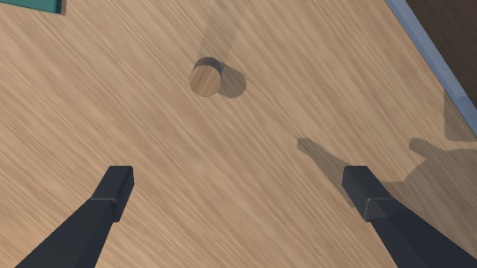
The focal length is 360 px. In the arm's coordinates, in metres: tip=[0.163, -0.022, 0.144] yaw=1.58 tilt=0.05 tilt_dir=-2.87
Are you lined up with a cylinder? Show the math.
Cylinder: at (205, 77)
Where the gripper would land: (228, 72)
Offset right in the picture ≈ -0.020 m
Offset up in the picture ≈ 0.005 m
Picture right, in the arm's axes = (cos(yaw), sin(yaw)) = (cos(1.58), sin(1.58)) = (-0.009, 1.000)
Picture up, in the arm's axes = (-sin(yaw), cos(yaw)) = (-1.000, -0.009)
Move = offset right × picture right + offset up × picture up = -0.020 × (-0.009, 1.000) + 0.005 × (-1.000, -0.009) = (-0.005, -0.020) m
Goal = tip + move = (0.163, -0.022) + (-0.005, -0.020) = (0.158, -0.042) m
Length of the move = √((-0.005)² + (-0.020)²) = 0.021 m
Lined up (within 0.02 m)? 0.021 ≥ 0.02, so no
